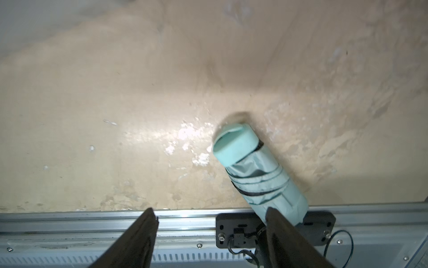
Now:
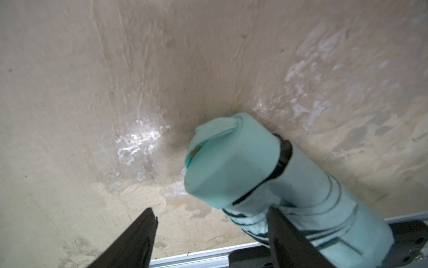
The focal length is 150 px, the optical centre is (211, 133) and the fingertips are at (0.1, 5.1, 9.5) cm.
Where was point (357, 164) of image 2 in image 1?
[294, 164]
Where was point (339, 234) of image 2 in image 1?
[281, 190]
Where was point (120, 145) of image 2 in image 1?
[183, 127]
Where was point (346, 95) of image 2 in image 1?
[289, 128]
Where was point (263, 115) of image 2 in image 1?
[253, 128]
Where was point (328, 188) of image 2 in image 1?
[277, 165]
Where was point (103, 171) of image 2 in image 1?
[167, 139]
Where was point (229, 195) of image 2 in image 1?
[235, 156]
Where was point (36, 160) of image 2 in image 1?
[137, 125]
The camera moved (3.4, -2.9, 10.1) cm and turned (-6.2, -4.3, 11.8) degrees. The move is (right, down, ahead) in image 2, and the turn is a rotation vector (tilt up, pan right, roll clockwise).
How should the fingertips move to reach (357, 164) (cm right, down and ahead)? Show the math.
Same point in image 1: (294, 164)
Lens distortion: small
Corrected for the turn = (294, 164) rotated by (6.2, 4.3, -11.8) degrees = (311, 129)
Parallax in x = 311 - 357 = -46 px
Pixels from centre = 311 - 211 = 100 px
Depth = (focal length * move right - pixels from centre * move ahead) / parallax = (150 * 3.4 - 100 * 10.1) / (-46) = (510 - 1010) / (-46) = -500 / (-46) = 10.9 cm
Right of the camera ~ 10.7 cm
Down from the camera ~ 2.1 cm
From the fingertips = (right, down, depth) - fingertips = (10.7, 2.1, 10.9) - (0.1, 5.1, 9.5) = (10.6, -3.0, 1.4) cm
Would the fingertips close on that exact spot? no
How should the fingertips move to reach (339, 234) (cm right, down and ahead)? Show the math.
Same point in image 1: (281, 190)
Lens distortion: small
Corrected for the turn = (281, 190) rotated by (6.2, 4.3, -11.8) degrees = (302, 158)
Parallax in y = 158 - 234 = -76 px
Pixels from centre = 158 - 133 = 25 px
Depth = (focal length * move down - pixels from centre * move ahead) / parallax = (150 * (-2.9) - 25 * 10.1) / (-76) = (-435 - 252.5) / (-76) = -687.5 / (-76) = 9.0 cm
Right of the camera ~ 7.7 cm
Down from the camera ~ 5.7 cm
From the fingertips = (right, down, depth) - fingertips = (7.7, 5.7, 9.0) - (0.1, 5.1, 9.5) = (7.6, 0.6, -0.5) cm
Would the fingertips close on that exact spot? no
